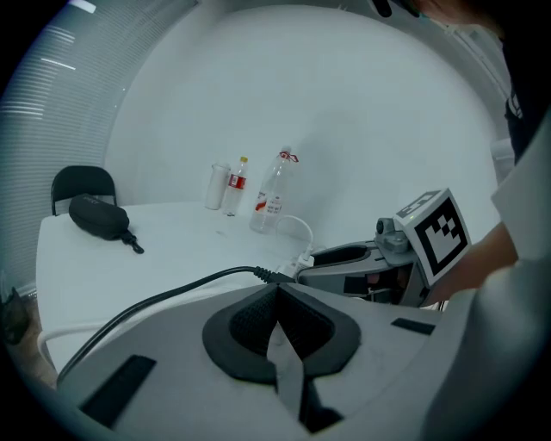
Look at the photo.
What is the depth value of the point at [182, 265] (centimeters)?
18.1 centimeters
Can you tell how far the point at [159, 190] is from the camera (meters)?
0.626 meters
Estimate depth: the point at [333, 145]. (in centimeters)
45.3 centimeters
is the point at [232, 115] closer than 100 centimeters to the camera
Yes
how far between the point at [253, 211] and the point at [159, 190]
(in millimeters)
672 millimeters
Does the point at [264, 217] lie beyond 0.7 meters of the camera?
No
